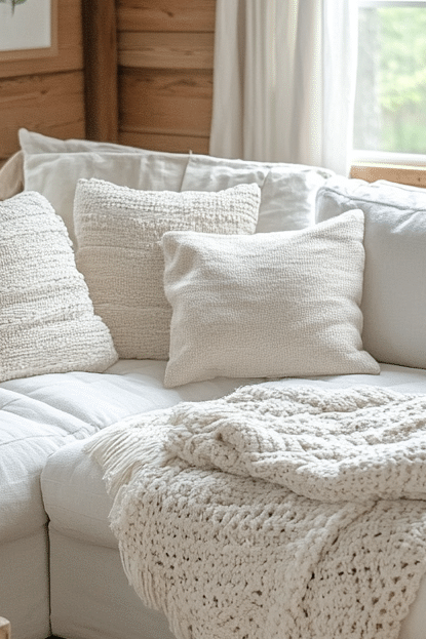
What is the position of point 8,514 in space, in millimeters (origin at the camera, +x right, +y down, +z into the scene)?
(-390, 372, 3017)

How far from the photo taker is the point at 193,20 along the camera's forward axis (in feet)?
15.8

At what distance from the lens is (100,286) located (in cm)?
369

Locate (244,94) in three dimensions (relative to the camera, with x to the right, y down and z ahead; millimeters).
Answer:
(95, -669, 4659)

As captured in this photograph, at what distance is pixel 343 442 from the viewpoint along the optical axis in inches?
112

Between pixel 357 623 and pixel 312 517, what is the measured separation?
0.66 ft

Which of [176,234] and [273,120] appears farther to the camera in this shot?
[273,120]

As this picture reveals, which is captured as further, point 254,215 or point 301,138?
point 301,138

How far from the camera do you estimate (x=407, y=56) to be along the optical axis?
449 cm

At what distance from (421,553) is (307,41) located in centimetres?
227

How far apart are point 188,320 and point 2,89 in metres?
1.54

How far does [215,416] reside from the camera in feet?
9.52

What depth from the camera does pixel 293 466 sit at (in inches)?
107

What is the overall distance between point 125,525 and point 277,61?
81.5 inches

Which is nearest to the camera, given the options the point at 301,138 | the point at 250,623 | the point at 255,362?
the point at 250,623

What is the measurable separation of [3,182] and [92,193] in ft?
1.90

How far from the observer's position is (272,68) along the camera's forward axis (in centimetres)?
457

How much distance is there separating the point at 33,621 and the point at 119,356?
0.76 m

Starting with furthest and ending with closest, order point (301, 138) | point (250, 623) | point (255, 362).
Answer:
point (301, 138) > point (255, 362) > point (250, 623)

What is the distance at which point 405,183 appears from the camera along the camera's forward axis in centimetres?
447

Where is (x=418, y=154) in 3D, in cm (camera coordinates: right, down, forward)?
(59, -48, 452)

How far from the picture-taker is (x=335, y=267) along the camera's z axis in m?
3.52

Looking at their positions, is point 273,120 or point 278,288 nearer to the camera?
point 278,288
